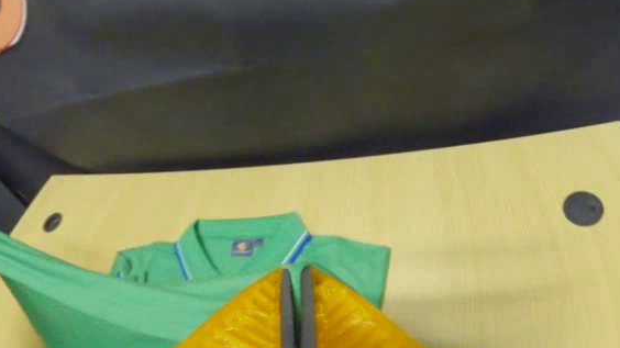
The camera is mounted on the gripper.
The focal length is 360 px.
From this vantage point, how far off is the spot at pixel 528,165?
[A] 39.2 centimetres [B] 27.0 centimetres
[A] 39.2 centimetres
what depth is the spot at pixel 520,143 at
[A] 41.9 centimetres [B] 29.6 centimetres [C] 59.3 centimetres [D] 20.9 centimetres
[A] 41.9 centimetres
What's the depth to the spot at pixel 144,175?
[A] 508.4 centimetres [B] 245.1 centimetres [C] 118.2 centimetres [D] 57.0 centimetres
[D] 57.0 centimetres
